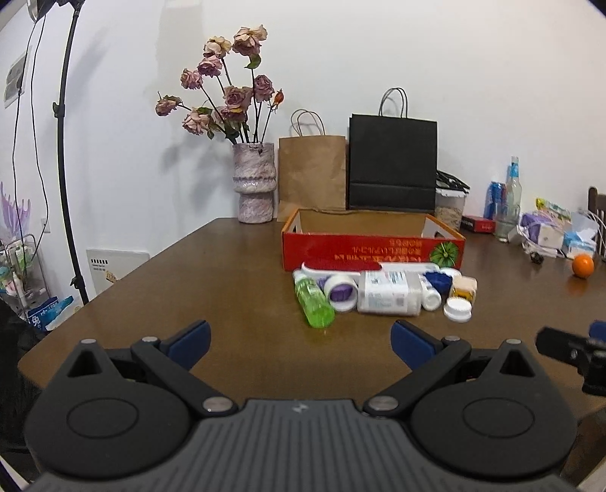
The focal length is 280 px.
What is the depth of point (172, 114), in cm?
85.8
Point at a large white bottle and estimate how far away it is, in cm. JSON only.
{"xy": [388, 293], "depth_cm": 33.8}
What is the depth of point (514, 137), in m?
0.729
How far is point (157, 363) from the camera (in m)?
0.075
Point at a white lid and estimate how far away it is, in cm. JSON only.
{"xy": [457, 309], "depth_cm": 33.1}
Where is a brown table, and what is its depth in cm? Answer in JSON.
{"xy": [235, 288], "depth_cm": 43.4}
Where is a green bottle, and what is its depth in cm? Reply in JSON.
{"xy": [314, 301], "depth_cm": 33.7}
